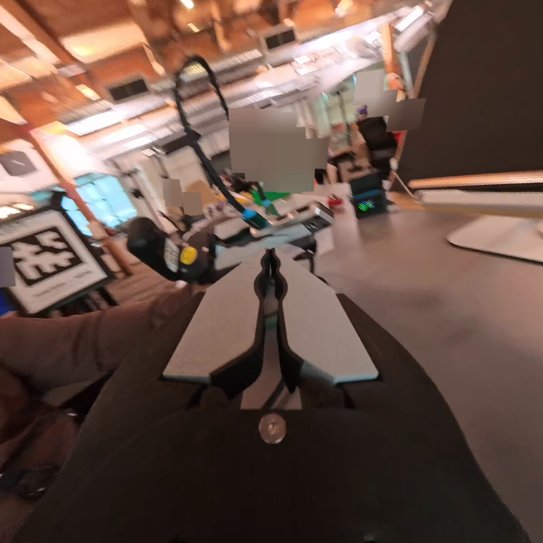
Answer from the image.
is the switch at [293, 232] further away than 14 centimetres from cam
Yes
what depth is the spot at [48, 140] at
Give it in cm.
442.7
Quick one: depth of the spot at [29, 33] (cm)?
246.4
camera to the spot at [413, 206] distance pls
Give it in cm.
30.5
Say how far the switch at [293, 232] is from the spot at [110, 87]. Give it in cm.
495.8
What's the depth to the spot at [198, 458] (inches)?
1.8
